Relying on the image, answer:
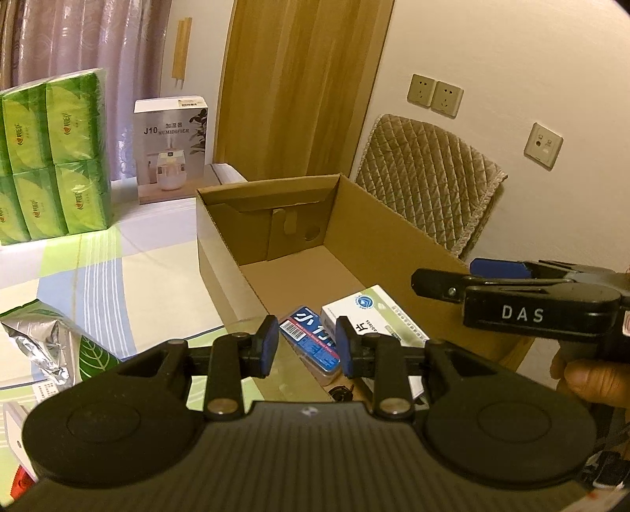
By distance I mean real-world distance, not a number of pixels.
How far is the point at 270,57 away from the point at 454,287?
66.3 cm

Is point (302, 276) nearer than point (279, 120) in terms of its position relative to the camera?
Yes

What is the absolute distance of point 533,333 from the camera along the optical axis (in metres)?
0.095

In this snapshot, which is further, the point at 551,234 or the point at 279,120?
the point at 279,120

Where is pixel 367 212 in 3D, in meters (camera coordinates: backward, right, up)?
(-0.386, 0.076, 0.052)

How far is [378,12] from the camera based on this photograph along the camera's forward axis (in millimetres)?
641

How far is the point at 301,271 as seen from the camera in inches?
16.75

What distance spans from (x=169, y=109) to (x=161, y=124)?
28 millimetres

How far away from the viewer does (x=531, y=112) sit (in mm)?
487

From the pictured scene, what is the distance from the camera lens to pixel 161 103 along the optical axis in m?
0.420

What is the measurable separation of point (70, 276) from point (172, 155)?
0.268 metres

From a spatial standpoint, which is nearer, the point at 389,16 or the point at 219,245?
the point at 219,245

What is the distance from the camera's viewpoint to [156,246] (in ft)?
1.322

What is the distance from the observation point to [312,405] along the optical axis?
61 millimetres

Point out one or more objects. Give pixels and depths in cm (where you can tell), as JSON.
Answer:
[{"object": "humidifier carton", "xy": [171, 150], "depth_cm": 45.2}, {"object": "blue case", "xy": [311, 343], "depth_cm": 29.1}, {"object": "silver foil pouch", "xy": [43, 343]}, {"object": "counter", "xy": [118, 268], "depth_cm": 35.0}]

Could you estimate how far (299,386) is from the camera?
171 millimetres

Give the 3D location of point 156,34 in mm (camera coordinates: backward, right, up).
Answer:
(-896, -677, 954)

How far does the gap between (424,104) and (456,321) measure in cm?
66.3
